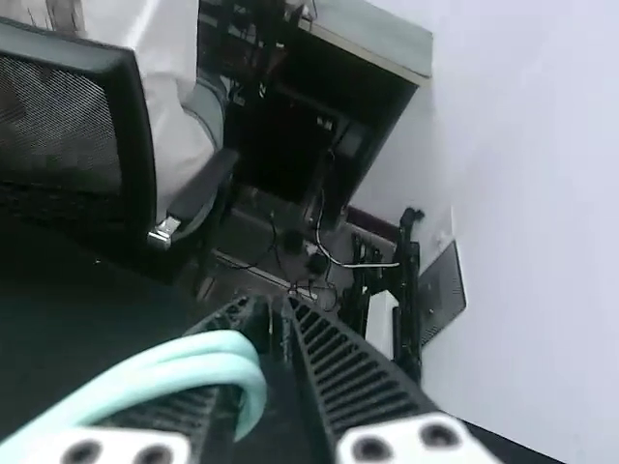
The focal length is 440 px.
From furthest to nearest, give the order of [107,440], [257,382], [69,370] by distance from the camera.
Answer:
1. [69,370]
2. [257,382]
3. [107,440]

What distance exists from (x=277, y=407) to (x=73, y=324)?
0.585 ft

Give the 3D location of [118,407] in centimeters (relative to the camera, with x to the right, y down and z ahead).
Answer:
(-3.4, 3.3, 8.0)

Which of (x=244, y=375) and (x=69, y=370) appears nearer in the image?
(x=244, y=375)

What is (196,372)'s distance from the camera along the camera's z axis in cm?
8.6

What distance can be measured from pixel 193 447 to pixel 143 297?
1.114 ft

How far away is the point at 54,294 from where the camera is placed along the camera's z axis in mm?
364

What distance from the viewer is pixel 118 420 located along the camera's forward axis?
8.0cm

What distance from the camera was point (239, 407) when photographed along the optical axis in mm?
99

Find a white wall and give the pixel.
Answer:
(522,193)

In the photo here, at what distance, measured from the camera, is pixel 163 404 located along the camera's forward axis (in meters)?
0.083

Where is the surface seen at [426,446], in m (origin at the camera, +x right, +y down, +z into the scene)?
(0.020, 0.036, 0.072)

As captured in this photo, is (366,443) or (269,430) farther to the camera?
(269,430)

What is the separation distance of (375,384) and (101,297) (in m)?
0.343

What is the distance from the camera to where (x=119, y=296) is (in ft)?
1.255

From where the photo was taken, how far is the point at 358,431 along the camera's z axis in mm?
76

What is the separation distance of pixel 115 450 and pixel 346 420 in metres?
0.040

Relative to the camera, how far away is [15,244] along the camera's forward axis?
38.7 cm

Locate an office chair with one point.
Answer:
(86, 163)
